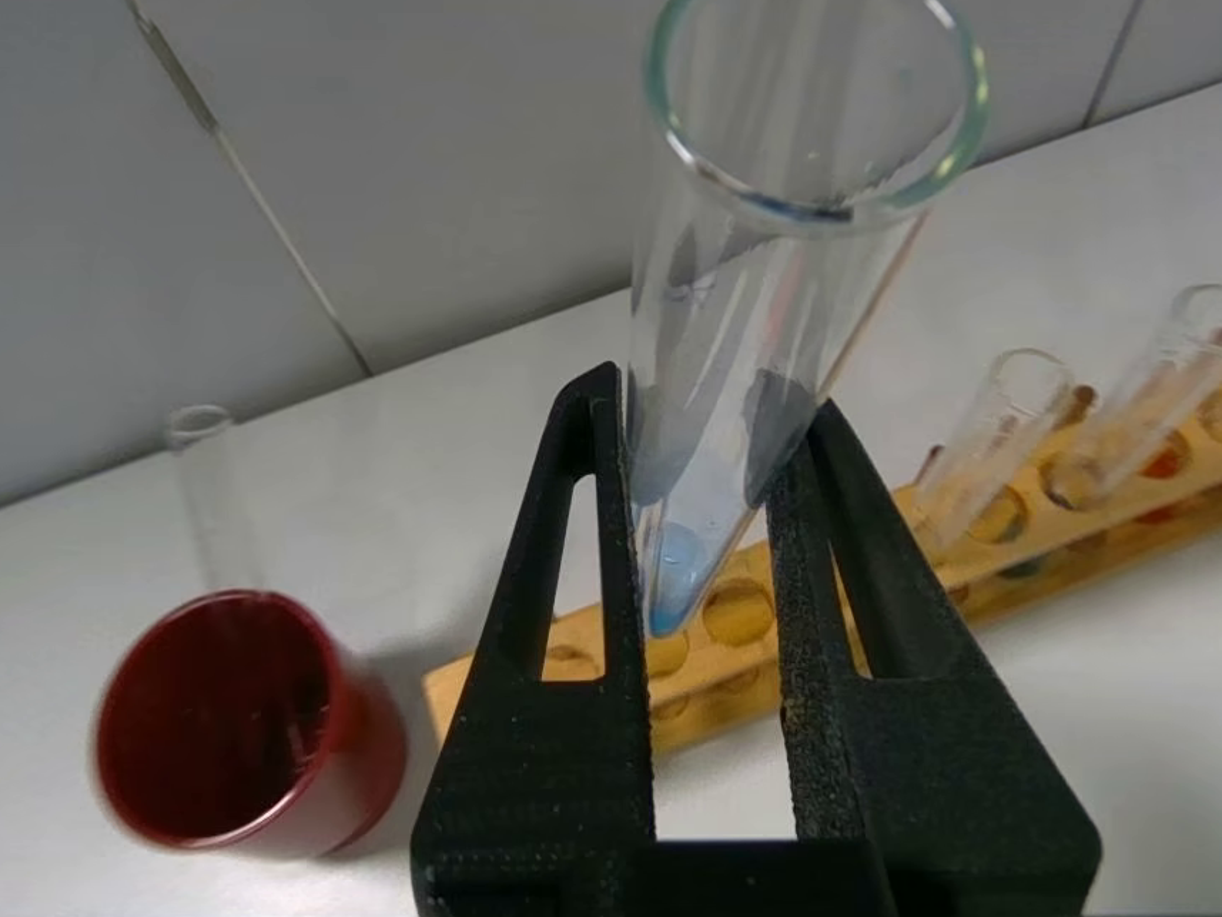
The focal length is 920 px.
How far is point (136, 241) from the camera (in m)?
0.360
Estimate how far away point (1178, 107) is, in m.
0.480
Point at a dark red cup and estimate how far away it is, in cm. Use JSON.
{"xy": [248, 732], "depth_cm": 35.7}
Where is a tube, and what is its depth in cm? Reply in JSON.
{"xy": [1091, 461], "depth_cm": 30.1}
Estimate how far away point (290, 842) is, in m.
0.300
